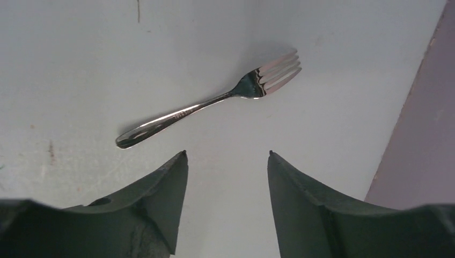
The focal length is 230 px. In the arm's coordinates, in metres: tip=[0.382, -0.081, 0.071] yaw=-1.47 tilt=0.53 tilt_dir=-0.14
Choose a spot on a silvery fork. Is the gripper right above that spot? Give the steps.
Silvery fork: at (266, 79)
Spot straight below the gripper: (217, 123)
Error right in the image ≈ 0.041 m
Error up in the image ≈ 0.038 m
Image right, in the arm's axes = (cos(yaw), sin(yaw)) = (cos(-1.47), sin(-1.47)) = (0.101, -0.995)
Image up, in the arm's axes = (-sin(yaw), cos(yaw)) = (0.995, 0.101)
Move = error right × image right + error up × image up = 0.041 × (0.101, -0.995) + 0.038 × (0.995, 0.101) = (0.042, -0.037) m
Goal = tip + move = (0.382, -0.081) + (0.042, -0.037) = (0.424, -0.118) m
Length of the move = √(0.042² + (-0.037)²) = 0.056 m
Lined up (within 0.02 m)? 0.056 ≥ 0.02, so no
